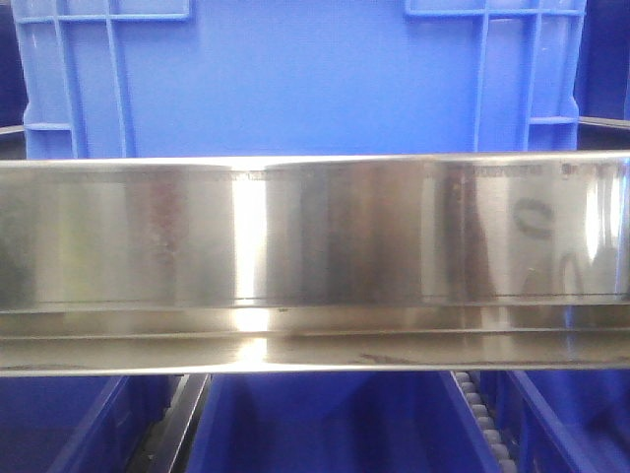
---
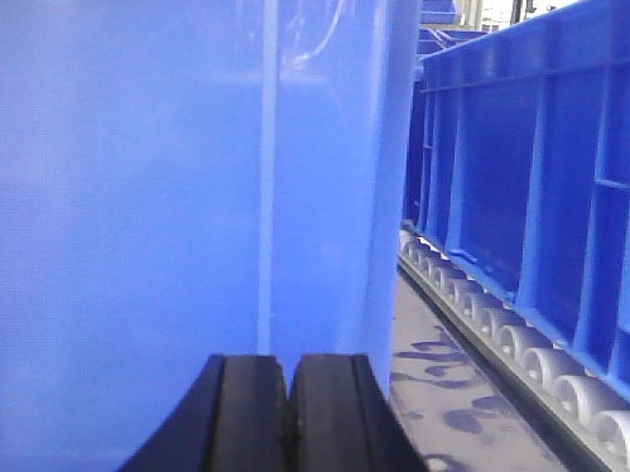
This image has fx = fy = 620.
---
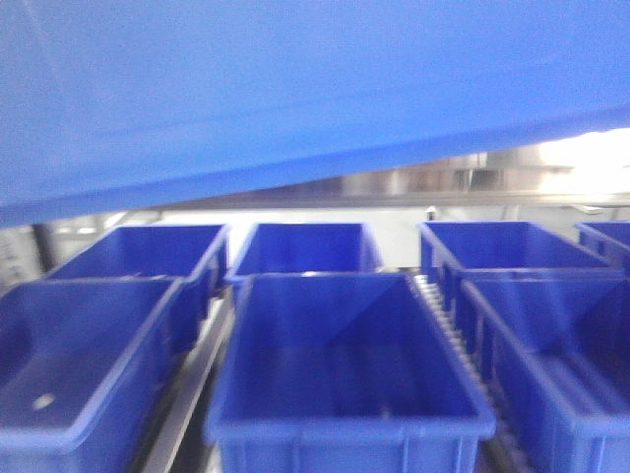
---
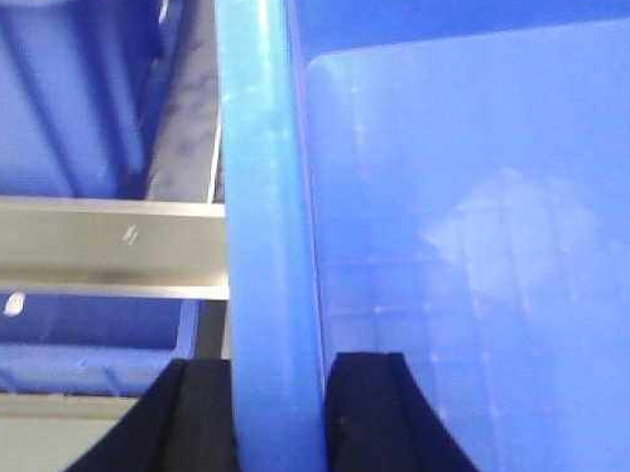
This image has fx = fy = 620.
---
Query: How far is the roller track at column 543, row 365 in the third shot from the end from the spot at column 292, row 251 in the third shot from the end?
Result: Around 183 millimetres.
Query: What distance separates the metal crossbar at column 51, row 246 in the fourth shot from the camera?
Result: Around 395 millimetres.
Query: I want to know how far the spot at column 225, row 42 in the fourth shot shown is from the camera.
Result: Around 138 millimetres.
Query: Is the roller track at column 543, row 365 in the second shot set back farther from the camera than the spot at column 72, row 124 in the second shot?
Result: Yes.
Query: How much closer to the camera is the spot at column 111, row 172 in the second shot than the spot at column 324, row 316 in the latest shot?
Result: 109 millimetres.
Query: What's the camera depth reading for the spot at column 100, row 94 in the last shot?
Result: Around 298 millimetres.
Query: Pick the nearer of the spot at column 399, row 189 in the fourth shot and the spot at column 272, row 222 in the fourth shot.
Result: The spot at column 272, row 222 in the fourth shot.
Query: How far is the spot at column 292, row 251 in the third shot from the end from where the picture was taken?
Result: Around 186 millimetres.
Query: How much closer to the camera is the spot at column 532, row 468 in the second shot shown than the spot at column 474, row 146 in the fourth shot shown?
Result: 49 millimetres.
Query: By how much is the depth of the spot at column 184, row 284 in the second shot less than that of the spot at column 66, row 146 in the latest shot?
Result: 135 millimetres.
